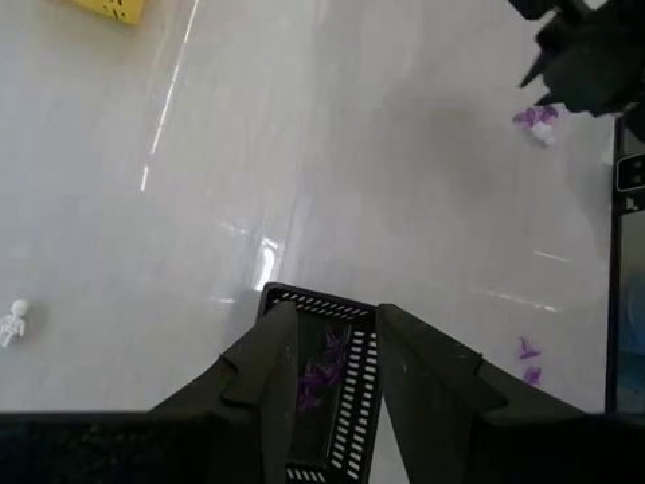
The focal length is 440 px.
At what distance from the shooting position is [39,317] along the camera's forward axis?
0.318 m

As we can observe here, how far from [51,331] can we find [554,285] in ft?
1.631

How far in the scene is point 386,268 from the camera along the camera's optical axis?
0.426 m

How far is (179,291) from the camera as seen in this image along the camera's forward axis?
35.6 centimetres

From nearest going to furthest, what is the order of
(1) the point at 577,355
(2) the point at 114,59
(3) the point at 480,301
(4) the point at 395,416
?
(4) the point at 395,416, (2) the point at 114,59, (3) the point at 480,301, (1) the point at 577,355

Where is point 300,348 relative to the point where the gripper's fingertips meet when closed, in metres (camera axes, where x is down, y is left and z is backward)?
(0.073, 0.024, -0.270)

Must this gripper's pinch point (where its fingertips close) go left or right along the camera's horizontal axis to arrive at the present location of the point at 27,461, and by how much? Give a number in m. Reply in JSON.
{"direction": "left", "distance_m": 0.029}

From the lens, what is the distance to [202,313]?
14.17 inches

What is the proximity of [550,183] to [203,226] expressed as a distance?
39.5 centimetres

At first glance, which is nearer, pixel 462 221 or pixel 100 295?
pixel 100 295

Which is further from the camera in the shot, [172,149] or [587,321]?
[587,321]

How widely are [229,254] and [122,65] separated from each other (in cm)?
18.7

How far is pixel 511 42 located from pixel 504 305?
30.9 centimetres

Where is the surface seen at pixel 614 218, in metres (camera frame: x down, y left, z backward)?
(-0.028, -0.352, -0.541)

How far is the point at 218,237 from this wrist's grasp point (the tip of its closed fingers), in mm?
282

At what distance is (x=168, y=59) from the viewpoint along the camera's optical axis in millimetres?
380

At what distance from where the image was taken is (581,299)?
1.660 feet

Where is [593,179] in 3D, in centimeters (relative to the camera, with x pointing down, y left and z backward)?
(-7.5, -32.5, -53.8)

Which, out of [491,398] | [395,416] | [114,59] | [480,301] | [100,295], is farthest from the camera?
[480,301]

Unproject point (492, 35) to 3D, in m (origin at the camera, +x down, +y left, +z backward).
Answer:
(-0.239, -0.196, -0.515)

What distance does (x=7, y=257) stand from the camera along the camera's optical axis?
1.037 feet

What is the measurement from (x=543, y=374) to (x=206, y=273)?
370mm

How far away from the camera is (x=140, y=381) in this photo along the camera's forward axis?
13.23 inches

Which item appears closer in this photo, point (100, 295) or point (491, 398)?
point (491, 398)

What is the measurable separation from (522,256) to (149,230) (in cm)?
38.5

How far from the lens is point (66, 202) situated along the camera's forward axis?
0.335 meters

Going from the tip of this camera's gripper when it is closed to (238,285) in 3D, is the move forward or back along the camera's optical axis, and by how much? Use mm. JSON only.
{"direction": "forward", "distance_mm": 264}
